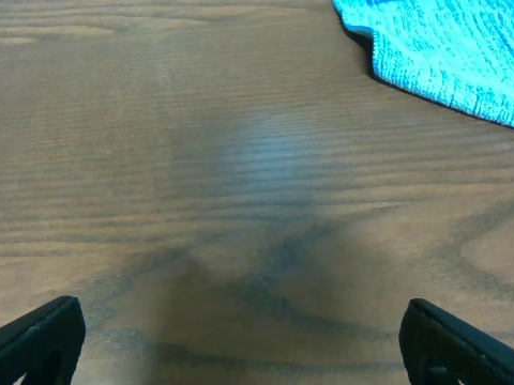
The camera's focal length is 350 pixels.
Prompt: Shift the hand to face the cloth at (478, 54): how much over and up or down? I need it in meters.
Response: 0.184 meters to the right, then 0.052 meters up

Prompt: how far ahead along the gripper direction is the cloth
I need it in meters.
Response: 0.215 meters

